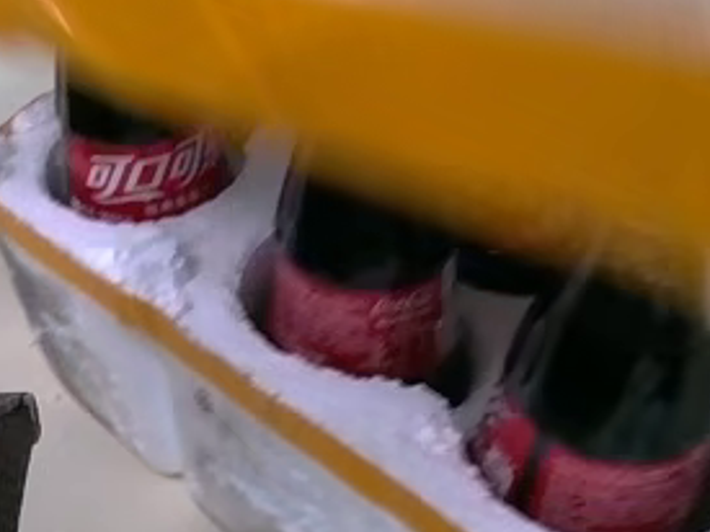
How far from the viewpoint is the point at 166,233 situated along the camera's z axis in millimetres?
290

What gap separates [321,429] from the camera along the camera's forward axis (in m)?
0.235

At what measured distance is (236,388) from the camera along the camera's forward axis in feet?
0.818

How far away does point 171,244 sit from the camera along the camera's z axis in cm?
28.5
